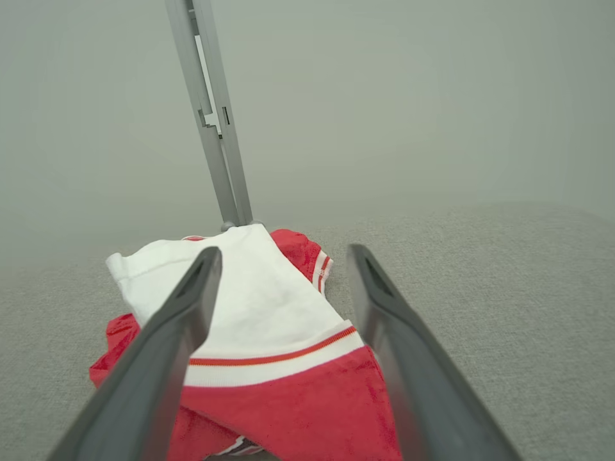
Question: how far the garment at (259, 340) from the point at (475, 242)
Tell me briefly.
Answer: Around 28.4 cm, point to point.

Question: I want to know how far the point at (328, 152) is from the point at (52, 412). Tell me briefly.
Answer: approx 61.9 cm

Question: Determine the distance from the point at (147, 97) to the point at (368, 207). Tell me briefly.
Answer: Straight line: 54.2 cm.

